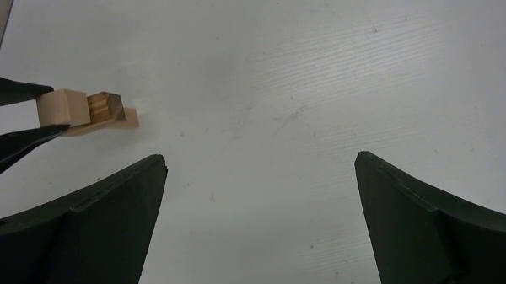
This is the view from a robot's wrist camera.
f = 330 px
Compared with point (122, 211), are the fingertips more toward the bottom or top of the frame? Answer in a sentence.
The fingertips are nearer the top of the frame than point (122, 211).

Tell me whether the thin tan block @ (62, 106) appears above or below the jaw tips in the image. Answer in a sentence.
In the image, the thin tan block @ (62, 106) is above the jaw tips.

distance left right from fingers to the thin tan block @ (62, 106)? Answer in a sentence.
To line the gripper up with the thin tan block @ (62, 106), it needs to move 180 mm to the left.

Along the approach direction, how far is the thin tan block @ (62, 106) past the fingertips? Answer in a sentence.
Along the tool axis, the thin tan block @ (62, 106) sits beyond the tool tip by 116 mm.

